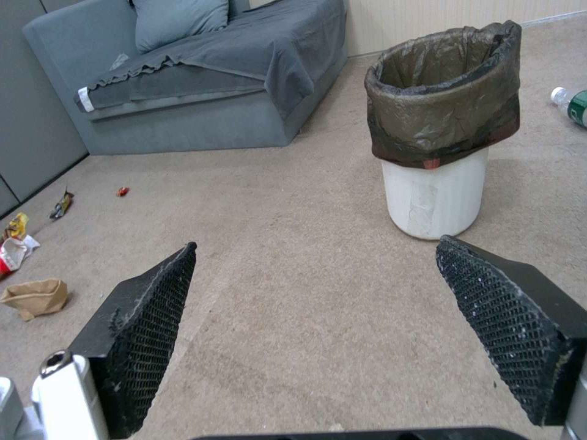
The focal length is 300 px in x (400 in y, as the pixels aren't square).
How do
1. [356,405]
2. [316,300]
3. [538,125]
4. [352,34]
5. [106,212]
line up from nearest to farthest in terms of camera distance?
[356,405] < [316,300] < [538,125] < [106,212] < [352,34]

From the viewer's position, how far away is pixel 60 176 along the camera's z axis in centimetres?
165.5

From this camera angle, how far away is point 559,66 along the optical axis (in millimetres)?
933

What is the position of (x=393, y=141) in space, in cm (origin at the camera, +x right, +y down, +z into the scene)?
(17.7, -11.0, 53.0)

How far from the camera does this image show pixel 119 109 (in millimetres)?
1398

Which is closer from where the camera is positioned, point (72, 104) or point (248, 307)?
point (248, 307)

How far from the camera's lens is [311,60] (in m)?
1.11

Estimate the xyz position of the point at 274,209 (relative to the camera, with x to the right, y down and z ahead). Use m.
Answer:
(-0.054, -0.031, 0.836)

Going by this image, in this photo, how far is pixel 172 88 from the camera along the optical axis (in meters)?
1.21

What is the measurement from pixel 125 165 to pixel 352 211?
1.25 m

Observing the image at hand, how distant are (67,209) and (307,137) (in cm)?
107.5

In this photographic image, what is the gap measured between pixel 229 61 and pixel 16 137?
1.27 meters

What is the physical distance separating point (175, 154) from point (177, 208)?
461mm

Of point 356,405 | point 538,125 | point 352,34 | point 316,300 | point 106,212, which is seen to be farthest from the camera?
point 352,34

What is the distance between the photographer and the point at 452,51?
0.62 meters

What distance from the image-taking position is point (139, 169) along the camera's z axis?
1378mm

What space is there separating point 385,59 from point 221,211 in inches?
21.55

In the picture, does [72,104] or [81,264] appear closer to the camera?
[81,264]

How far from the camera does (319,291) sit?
591 mm

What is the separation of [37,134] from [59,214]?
0.58 m

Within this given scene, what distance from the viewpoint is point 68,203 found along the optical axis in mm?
1332

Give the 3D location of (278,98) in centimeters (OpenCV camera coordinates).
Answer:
(-5.1, -31.9, 101.1)
